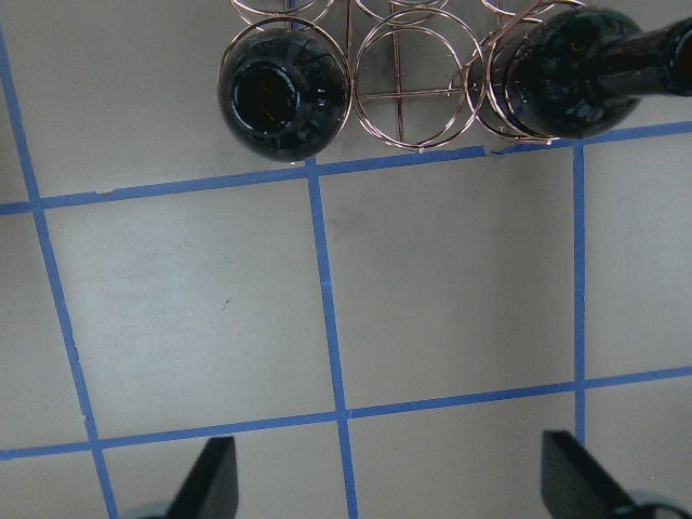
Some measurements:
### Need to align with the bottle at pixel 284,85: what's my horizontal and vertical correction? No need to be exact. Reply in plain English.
Jog 4 cm left and 12 cm up.

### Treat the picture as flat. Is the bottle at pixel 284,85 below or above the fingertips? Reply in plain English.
In the picture, the bottle at pixel 284,85 is above the fingertips.

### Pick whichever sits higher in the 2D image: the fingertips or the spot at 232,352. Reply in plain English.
The spot at 232,352 is higher in the 2D image.

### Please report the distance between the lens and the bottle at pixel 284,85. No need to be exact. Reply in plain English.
Roughly 18 cm from the viewpoint.

